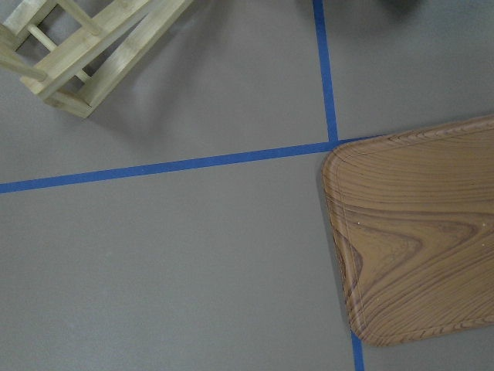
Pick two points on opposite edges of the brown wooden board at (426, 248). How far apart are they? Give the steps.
Actual size: about 21.4 cm
Edges: (405, 132), (442, 333)
Size in pixels = sqrt((442 - 405)^2 + (333 - 132)^2) = 204 px
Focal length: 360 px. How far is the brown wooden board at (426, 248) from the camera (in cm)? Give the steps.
Depth = focal length * actual size / size in pixels = 360 * 21.4 / 204 = 37.8 cm
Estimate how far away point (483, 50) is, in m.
0.37
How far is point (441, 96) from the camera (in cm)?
37.5
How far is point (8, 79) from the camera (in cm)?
37.9
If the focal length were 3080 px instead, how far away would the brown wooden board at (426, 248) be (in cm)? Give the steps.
Depth = focal length * actual size / size in pixels = 3080 * 21.4 / 204 = 323.1 cm
